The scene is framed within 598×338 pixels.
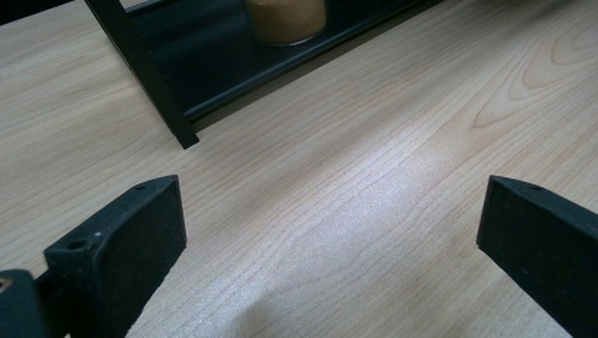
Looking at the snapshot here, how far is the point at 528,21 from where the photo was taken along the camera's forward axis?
243 mm

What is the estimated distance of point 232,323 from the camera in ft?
0.39

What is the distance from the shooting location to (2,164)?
222mm

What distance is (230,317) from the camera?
12.0 cm
